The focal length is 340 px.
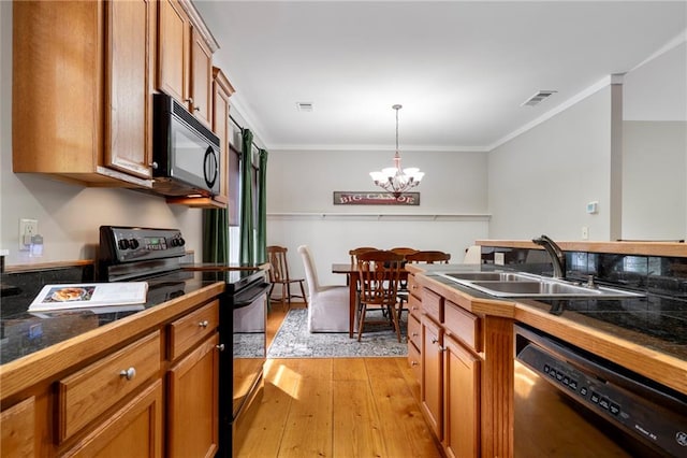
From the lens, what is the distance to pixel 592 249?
1.48 m

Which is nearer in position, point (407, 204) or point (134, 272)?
point (134, 272)

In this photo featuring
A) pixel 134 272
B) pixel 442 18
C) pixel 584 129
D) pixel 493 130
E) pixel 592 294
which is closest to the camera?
pixel 592 294

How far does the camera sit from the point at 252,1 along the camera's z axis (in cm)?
215

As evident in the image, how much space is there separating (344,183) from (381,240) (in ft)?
3.75

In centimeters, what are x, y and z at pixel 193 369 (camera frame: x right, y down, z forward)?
(-55, 52, 124)

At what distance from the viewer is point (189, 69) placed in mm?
1803

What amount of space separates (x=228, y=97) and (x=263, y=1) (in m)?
0.66

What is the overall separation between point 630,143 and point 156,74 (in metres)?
5.23

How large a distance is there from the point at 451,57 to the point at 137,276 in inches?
110

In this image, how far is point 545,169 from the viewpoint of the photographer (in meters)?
4.26

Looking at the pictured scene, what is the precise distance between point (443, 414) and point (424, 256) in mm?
2239

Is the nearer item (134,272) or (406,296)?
(134,272)

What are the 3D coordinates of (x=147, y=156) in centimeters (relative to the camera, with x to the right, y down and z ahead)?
(-82, -30, 140)

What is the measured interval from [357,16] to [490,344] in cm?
222

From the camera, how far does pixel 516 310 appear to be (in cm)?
102

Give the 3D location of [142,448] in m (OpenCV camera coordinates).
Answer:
(-0.55, 0.60, 0.92)

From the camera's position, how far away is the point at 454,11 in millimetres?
2254

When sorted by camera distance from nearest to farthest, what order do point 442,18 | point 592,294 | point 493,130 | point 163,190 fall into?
point 592,294
point 163,190
point 442,18
point 493,130

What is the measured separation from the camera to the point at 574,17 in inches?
92.2

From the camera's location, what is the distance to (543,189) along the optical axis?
4.30 meters

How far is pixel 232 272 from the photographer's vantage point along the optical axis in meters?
1.91

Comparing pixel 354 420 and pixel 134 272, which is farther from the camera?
pixel 354 420
